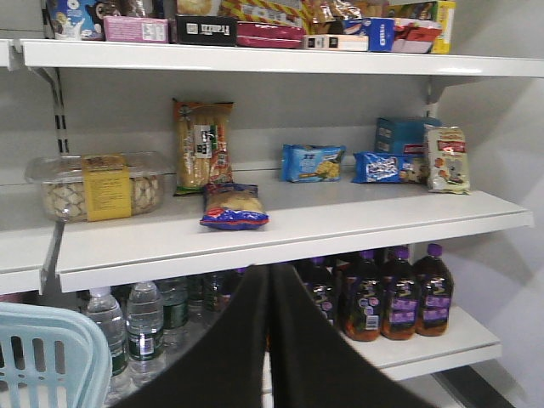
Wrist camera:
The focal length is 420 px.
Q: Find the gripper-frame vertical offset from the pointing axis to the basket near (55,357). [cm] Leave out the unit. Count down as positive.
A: 18.7
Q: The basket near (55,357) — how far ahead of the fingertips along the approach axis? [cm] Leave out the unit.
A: 18.2
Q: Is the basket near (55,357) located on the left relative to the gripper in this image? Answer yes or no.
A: yes
